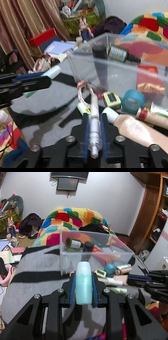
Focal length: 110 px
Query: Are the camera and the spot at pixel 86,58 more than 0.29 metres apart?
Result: no
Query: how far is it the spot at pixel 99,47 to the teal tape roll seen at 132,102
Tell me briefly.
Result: About 0.109 metres, straight-line.
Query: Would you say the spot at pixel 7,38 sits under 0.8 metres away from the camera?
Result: no
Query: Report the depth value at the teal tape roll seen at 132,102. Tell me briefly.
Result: About 0.163 metres.
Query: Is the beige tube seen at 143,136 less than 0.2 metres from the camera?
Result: yes
